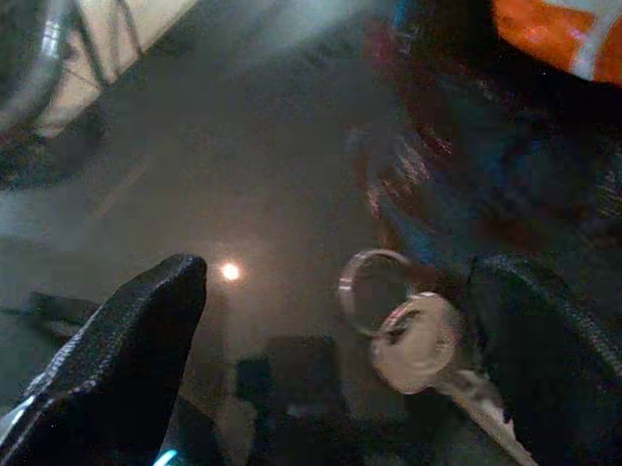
Q: Check if point column 213, row 234 is closer to camera than point column 512, row 363. Return a boolean.
A: False
Q: Estimate the distance between the camera and point column 162, row 322. Roughly is fine.
A: ~8 centimeters.
Q: Based on this photo, what's the distance between point column 599, row 389 and point column 213, row 234? Roughly is fine.
A: ~14 centimeters.
